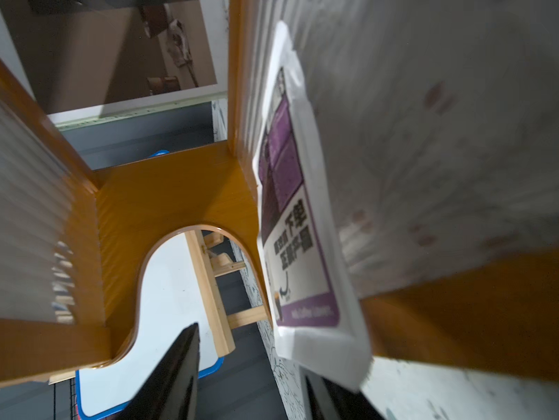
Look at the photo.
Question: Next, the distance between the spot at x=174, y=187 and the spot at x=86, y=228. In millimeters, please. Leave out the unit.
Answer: 69

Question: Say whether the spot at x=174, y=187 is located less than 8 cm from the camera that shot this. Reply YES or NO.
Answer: NO.

